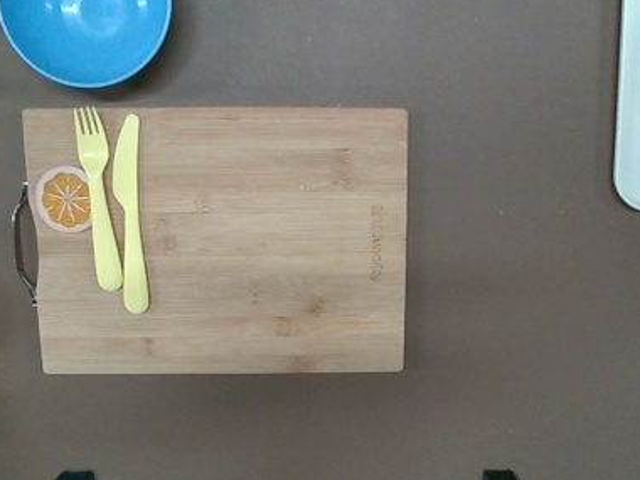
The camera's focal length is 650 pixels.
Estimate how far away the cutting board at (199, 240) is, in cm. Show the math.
Real span ≈ 32.2 cm
Edge pixels: (37, 240), (405, 240)
Span in the image = 405 − 37 = 368 px
Depth = focal length × real span / span in the image = 650 × 32.2 / 368 = 56.9 cm
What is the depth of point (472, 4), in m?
0.560
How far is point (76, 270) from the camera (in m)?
0.574
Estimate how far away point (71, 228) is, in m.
0.566
